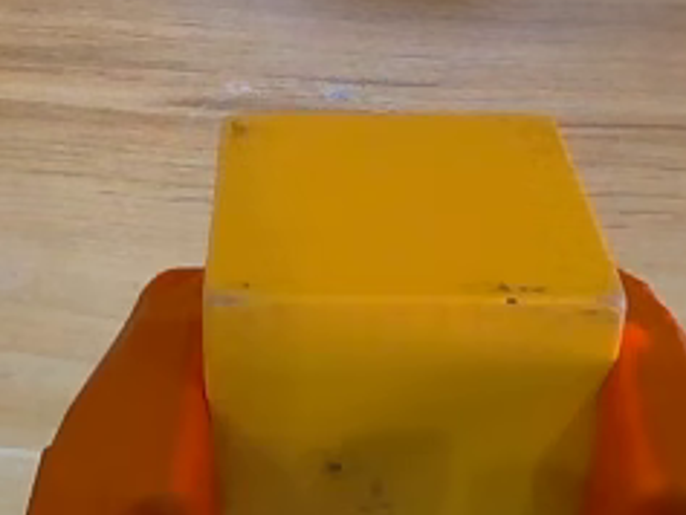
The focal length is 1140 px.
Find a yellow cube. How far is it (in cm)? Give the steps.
Pixel: (415, 302)
Opposite edges: (206, 344), (617, 344)
Apparent span = 617 - 206 = 411 px
Real span ≈ 4.1 cm
Distance from the camera = focal length * real span / apparent span = 1140 * 4.1 / 411 = 11.4 cm
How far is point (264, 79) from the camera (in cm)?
21.3
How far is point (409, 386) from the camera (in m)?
0.115
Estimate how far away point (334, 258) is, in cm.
11.4
